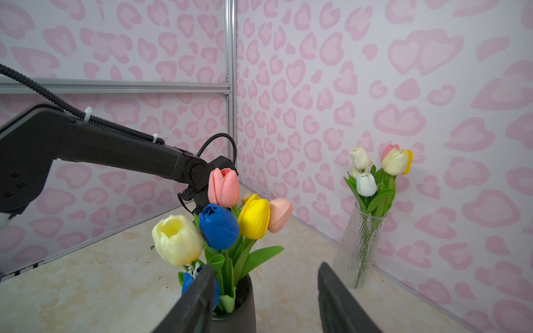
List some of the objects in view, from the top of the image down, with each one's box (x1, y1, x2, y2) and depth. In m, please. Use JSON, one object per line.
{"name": "white tulip", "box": [350, 146, 372, 169], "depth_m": 0.358}
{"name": "white tulip", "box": [382, 148, 409, 176], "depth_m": 0.321}
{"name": "white tulip", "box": [356, 172, 377, 197], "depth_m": 0.336}
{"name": "yellow tulip", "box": [238, 194, 270, 239], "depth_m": 0.200}
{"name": "pink tulip", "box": [268, 198, 293, 233], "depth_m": 0.231}
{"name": "clear glass vase", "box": [333, 204, 386, 288], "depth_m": 0.441}
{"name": "yellow tulip", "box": [152, 215, 204, 266], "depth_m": 0.138}

